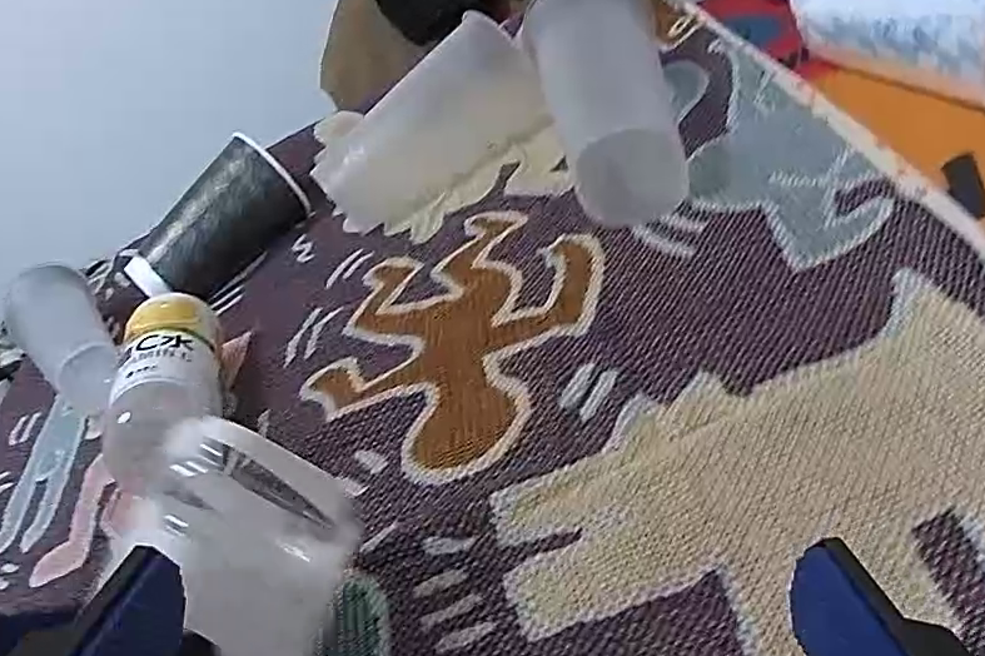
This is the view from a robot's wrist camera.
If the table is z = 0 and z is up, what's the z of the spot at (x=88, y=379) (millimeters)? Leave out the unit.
26
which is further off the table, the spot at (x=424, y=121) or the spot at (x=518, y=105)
spot at (x=424, y=121)
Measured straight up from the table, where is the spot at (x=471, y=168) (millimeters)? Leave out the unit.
0
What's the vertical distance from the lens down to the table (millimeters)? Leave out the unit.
193
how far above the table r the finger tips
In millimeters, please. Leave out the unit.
98
